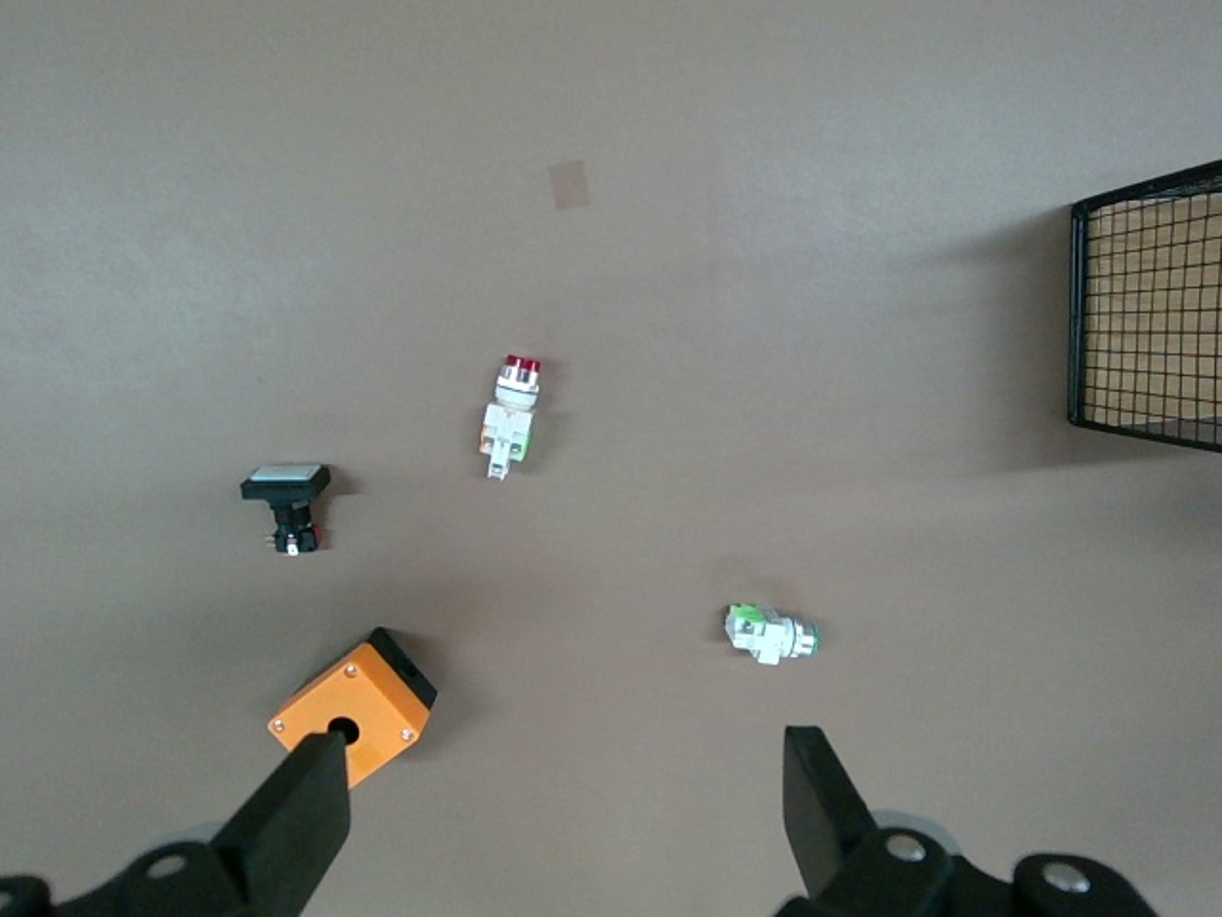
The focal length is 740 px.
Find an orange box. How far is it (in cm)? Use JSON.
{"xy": [375, 698], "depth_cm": 49.4}
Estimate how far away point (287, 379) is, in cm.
51.6
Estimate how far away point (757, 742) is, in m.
0.577
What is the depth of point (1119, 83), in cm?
49.4
